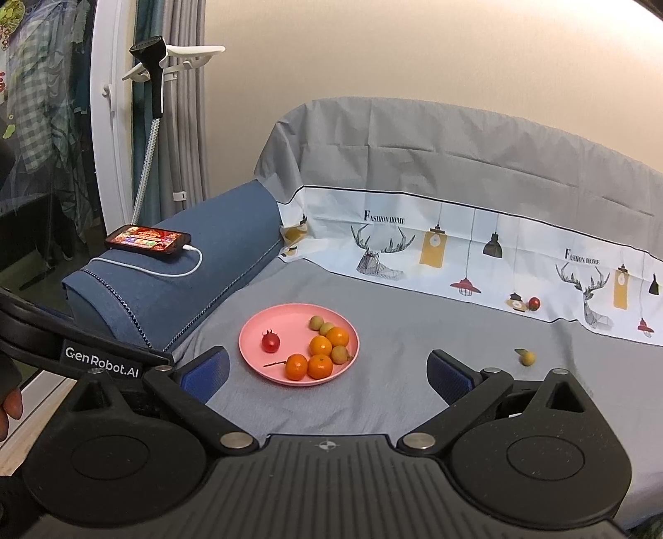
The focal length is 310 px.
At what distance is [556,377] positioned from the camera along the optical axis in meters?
0.07

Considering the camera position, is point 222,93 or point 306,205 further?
point 222,93

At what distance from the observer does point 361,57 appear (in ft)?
2.66

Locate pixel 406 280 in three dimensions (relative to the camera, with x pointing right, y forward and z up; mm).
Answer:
(185, 733, -6)

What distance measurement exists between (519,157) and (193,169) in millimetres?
1123

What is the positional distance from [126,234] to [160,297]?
0.17m

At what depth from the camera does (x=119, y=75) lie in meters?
0.77

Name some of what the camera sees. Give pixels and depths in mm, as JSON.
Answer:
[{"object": "lit phone", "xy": [148, 239], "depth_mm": 468}, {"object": "pink plate", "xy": [286, 324], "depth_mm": 563}, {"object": "blue armrest", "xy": [232, 232], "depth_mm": 625}, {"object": "garment steamer pole", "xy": [157, 104], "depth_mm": 708}, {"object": "red fruit", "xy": [533, 304], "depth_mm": 616}, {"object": "red tomato", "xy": [270, 342], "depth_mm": 491}]

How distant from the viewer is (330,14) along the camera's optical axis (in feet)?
2.50

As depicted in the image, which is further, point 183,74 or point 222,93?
point 222,93

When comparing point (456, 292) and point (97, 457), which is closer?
point (97, 457)

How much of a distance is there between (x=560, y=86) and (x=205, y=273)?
1116 millimetres

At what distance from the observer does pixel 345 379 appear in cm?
46.1

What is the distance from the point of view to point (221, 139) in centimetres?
110.0

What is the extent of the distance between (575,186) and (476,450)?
3.105 ft

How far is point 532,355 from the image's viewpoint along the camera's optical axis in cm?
47.6

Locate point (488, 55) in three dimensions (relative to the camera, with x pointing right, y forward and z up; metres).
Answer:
(0.488, 0.675, 0.683)

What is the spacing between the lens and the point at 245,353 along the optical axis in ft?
1.53
